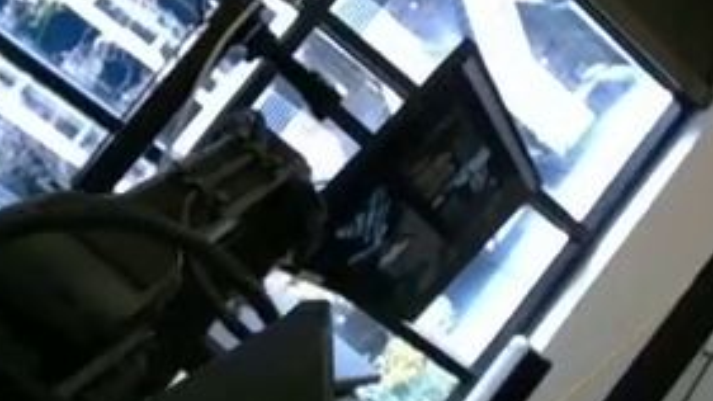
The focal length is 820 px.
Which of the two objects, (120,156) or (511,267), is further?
(511,267)

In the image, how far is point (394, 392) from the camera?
140.01 inches

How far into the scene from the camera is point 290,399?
85mm

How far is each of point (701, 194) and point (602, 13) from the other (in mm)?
883

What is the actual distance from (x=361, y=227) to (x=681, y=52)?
2.863 m

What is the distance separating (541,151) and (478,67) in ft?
8.605

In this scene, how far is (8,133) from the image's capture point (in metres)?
3.379

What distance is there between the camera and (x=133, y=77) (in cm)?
342.2

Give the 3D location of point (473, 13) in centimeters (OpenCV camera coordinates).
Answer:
(50.7, -80.3, 349.8)

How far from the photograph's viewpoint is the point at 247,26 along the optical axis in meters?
1.245

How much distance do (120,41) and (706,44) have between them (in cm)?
249.9

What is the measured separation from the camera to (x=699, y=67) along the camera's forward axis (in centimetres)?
351.1

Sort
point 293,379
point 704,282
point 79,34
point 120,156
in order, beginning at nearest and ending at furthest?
point 293,379
point 704,282
point 120,156
point 79,34

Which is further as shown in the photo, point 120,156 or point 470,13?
point 470,13

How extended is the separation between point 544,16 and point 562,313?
4.231 feet

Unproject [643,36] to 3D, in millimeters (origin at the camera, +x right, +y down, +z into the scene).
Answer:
(1253, -716, 3459)

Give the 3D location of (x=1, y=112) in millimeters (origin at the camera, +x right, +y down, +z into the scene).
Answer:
(-1366, -342, 3367)

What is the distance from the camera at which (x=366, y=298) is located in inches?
50.83

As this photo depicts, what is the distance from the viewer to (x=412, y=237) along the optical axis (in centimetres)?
125.2

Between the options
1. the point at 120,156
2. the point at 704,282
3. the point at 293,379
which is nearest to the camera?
the point at 293,379

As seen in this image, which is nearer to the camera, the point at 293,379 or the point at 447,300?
the point at 293,379

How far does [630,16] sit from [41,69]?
2.426m

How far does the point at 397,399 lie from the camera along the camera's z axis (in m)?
3.558
